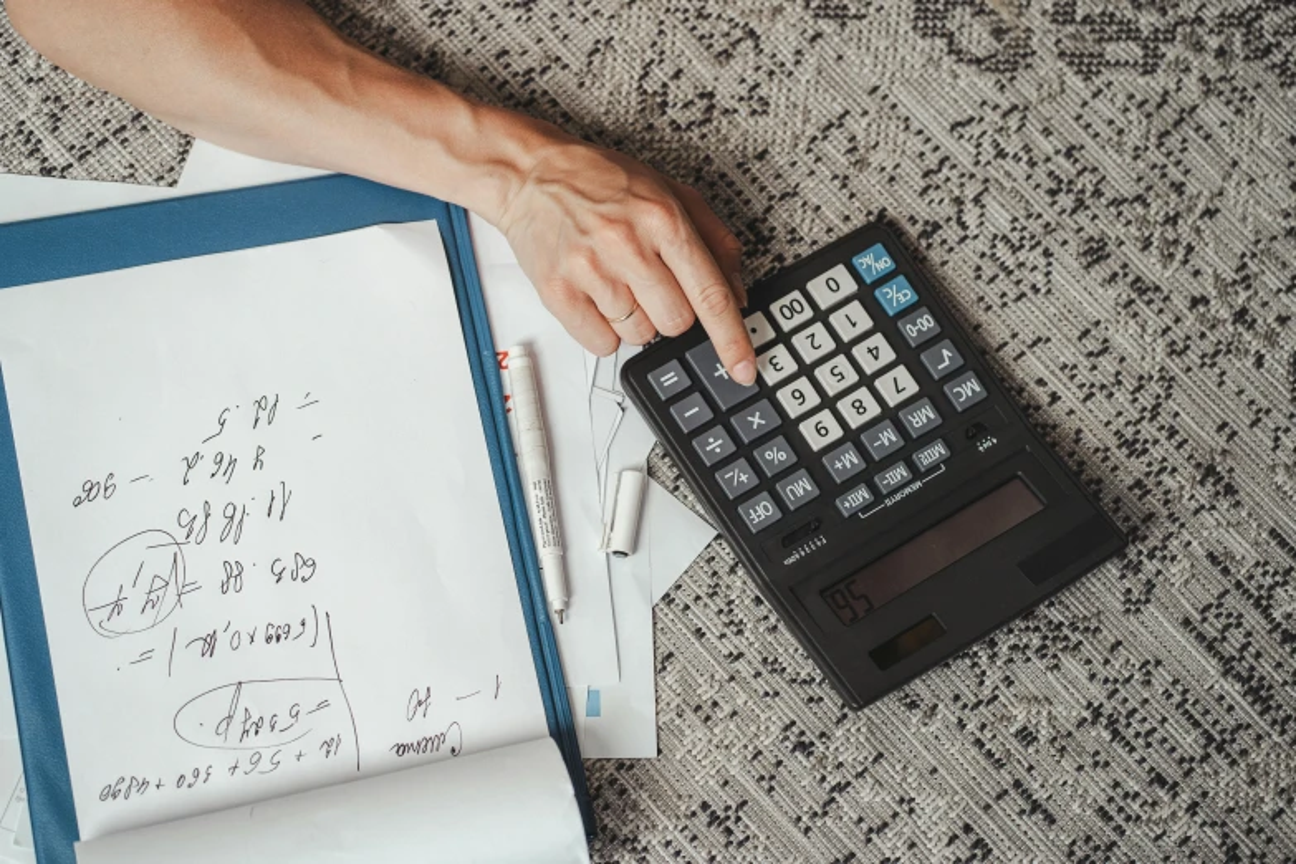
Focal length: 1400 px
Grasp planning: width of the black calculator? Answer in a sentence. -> I'd estimate 151 millimetres.
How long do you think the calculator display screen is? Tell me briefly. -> Somewhere around 111 millimetres.
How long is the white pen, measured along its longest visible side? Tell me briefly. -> Around 135 millimetres, longest side.
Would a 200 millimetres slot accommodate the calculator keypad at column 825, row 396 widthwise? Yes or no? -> yes
